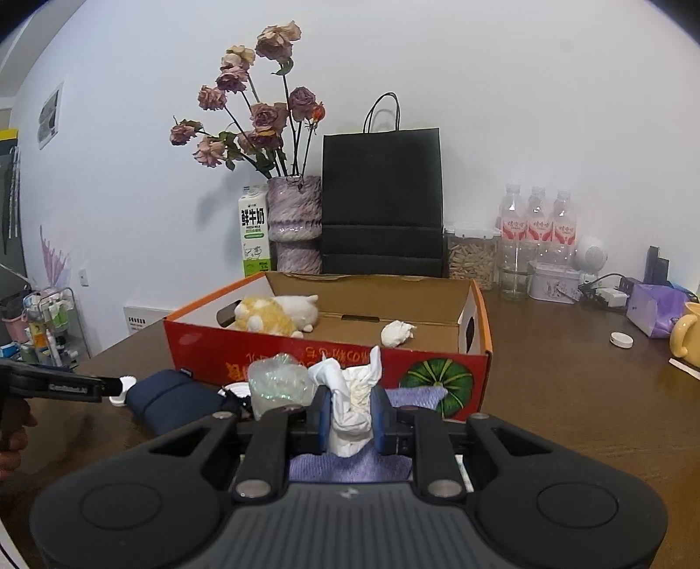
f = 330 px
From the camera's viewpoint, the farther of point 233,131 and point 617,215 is point 233,131.
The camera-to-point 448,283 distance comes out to 44.8 centimeters.
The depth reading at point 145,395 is 25.5 centimeters.
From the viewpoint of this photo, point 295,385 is 24.2 centimeters away.
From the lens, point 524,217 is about 62.3 centimeters away.
